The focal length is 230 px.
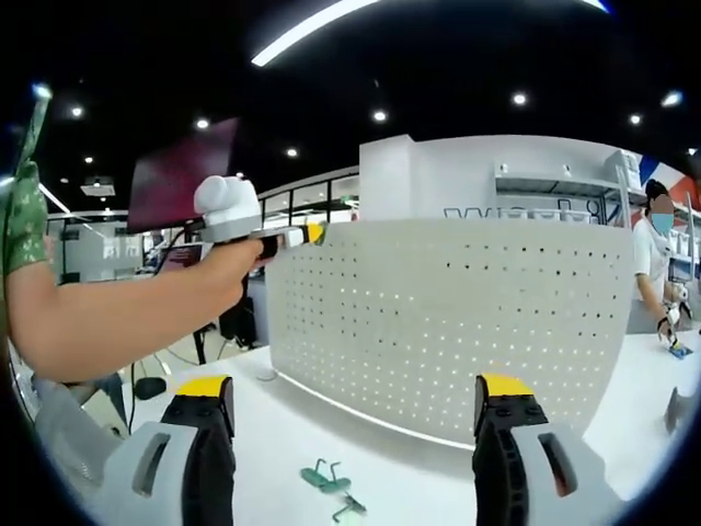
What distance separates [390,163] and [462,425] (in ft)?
9.418

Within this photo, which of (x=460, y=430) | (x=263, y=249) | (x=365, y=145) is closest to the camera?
(x=263, y=249)

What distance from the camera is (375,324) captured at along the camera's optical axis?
0.368 meters

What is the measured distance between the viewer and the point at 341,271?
400 millimetres

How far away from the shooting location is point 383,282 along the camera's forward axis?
353mm

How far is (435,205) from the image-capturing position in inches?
103.95

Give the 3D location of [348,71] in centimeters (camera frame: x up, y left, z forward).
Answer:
(224.1, 6.0, 188.1)

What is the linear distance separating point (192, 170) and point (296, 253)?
0.538 m

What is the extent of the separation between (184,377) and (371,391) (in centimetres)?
48.8

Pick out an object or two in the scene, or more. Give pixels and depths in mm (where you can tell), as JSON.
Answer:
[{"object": "green patterned sleeve", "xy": [24, 214]}, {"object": "white pegboard", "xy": [460, 318], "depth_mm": 287}, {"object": "counter", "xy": [285, 460], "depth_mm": 263}]

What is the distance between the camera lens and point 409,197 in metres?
2.565

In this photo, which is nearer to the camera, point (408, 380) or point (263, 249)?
point (263, 249)

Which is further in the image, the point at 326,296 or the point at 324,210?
the point at 324,210

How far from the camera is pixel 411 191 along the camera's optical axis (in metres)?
2.569

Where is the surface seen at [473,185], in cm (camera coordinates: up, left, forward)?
(101.0, -141.0, 234.3)

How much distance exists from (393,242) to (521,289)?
196mm

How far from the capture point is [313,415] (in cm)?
39.4

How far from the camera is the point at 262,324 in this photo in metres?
2.423
